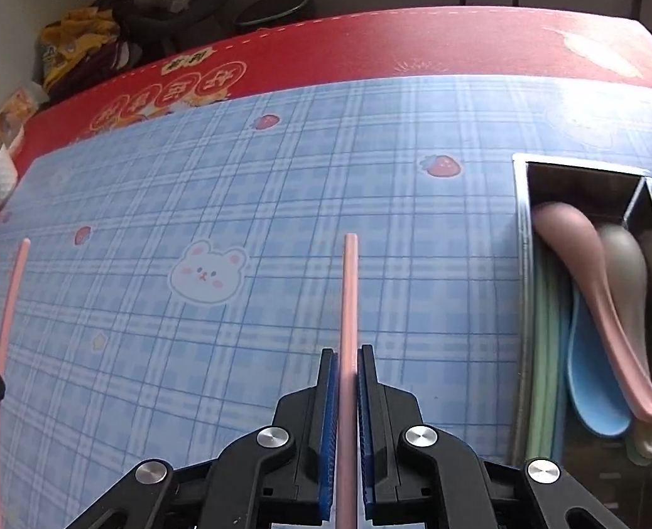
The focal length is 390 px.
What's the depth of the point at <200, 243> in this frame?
About 11.5 in.

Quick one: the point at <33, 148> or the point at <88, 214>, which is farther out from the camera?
The point at <33, 148>.

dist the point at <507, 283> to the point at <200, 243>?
About 8.7 in.

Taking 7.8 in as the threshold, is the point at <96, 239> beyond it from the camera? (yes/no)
Yes.

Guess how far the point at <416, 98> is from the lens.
About 12.8 in.

